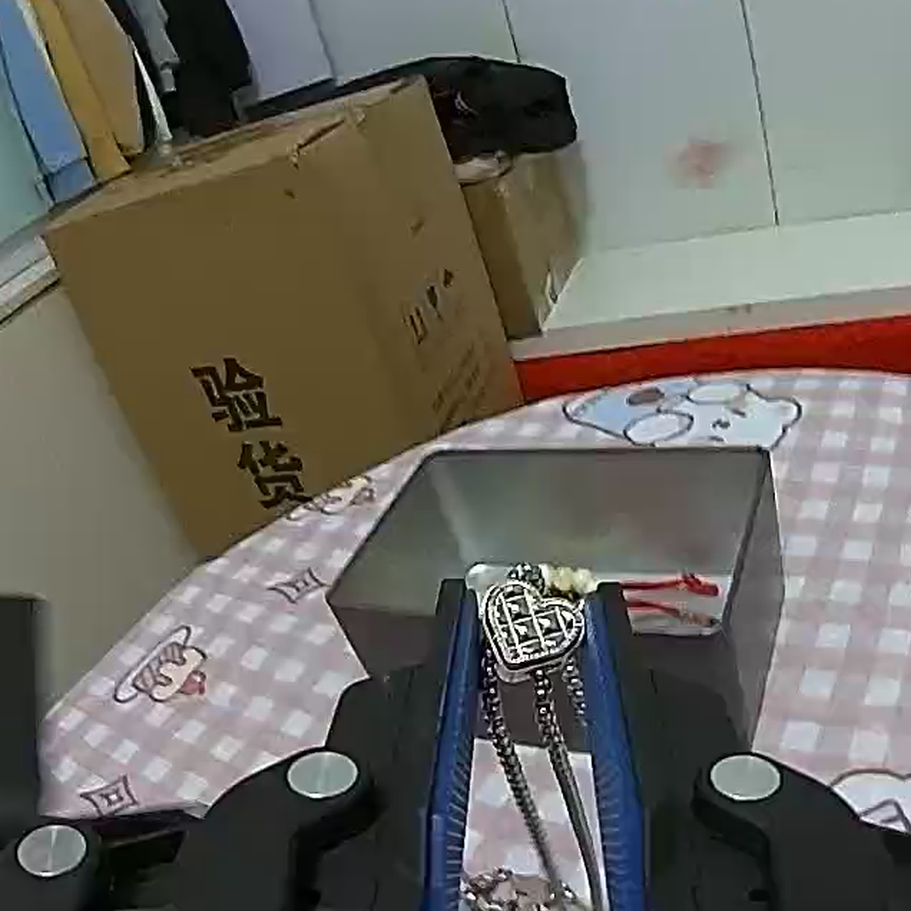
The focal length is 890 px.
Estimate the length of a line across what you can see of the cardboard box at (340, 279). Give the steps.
Actual size: about 53.0 cm
Endpoints: (113, 393), (468, 216)
Apparent size = sqrt((468 - 113)^2 + (393 - 216)^2) = 397 px
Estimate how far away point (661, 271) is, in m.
1.42
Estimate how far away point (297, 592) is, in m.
0.42
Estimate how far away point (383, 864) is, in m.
0.07
